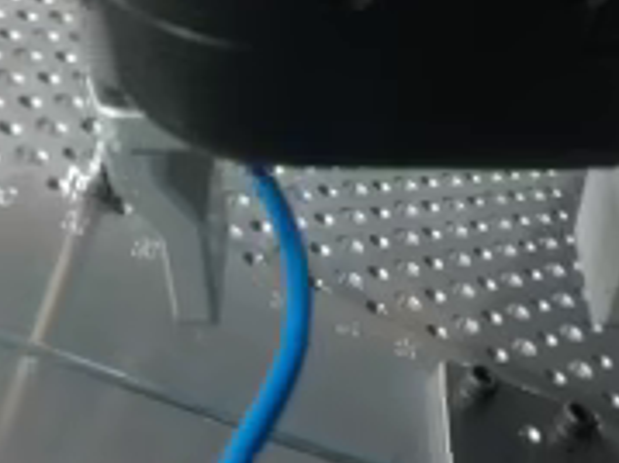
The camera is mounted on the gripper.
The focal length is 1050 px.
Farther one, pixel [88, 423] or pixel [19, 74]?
Pixel [19, 74] is the farther one.
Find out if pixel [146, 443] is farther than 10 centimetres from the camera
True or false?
True.
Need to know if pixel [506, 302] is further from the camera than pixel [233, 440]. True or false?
True.
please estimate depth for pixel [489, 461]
I'd estimate 26.4 centimetres.
